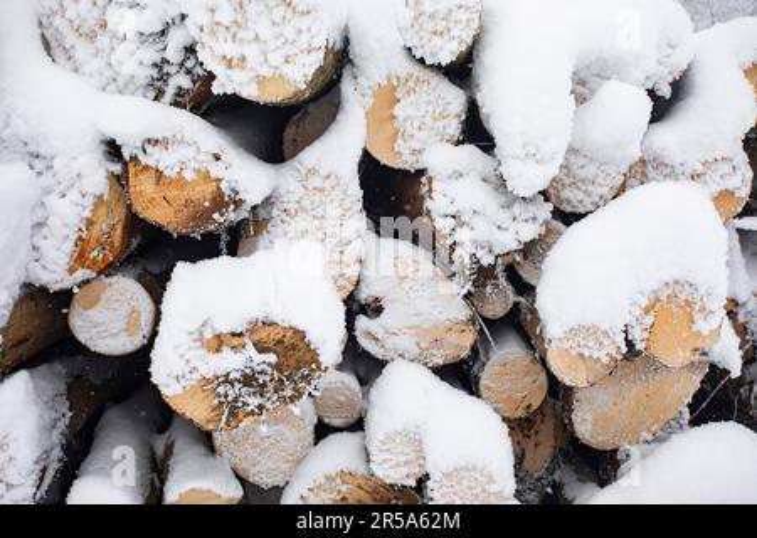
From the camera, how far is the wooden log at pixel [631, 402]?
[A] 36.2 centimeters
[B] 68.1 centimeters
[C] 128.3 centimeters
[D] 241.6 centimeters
[D]
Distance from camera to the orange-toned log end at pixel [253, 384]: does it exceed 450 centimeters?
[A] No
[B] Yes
[A]
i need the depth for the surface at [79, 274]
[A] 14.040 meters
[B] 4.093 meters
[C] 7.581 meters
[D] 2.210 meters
[D]
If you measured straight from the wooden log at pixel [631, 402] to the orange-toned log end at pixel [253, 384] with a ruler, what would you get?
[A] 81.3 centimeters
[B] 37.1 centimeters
[A]
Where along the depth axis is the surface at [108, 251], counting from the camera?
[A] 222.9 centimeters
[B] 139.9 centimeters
[A]
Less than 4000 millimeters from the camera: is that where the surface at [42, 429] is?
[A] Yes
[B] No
[A]
